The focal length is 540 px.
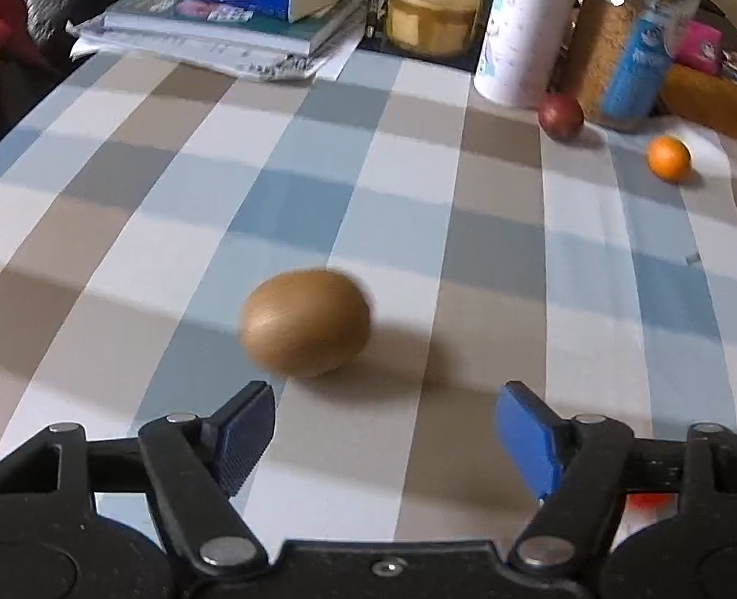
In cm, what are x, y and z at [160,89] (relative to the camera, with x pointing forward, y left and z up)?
(39.6, 17.3, 17.0)

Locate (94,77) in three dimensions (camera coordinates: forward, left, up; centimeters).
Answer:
(40.4, 24.5, 19.1)

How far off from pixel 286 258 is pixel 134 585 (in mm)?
254

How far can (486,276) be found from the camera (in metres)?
0.306

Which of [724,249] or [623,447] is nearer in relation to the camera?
[623,447]

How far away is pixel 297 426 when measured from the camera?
24.0 centimetres

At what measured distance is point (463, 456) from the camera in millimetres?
237

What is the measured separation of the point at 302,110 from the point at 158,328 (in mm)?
212

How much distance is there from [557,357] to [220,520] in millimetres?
240

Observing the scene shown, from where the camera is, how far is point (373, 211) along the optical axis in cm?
32.9

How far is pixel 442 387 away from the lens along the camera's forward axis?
10.21 inches

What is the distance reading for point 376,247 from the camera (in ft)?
1.023

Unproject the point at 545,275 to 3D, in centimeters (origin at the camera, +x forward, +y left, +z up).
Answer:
(31.1, -10.6, 1.3)

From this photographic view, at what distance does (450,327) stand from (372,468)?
0.089m

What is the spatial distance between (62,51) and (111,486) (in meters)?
0.644

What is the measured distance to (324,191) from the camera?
1.103ft

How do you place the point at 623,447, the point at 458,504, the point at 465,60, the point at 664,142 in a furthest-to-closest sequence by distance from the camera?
the point at 465,60
the point at 664,142
the point at 458,504
the point at 623,447

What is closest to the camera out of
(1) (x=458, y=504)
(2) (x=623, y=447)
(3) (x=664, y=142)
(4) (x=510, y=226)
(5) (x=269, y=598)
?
(5) (x=269, y=598)

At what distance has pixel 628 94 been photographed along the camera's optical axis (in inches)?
15.41

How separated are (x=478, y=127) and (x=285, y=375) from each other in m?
0.265

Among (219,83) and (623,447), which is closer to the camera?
(623,447)

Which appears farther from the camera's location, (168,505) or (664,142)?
(664,142)

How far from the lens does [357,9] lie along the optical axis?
52.0 centimetres
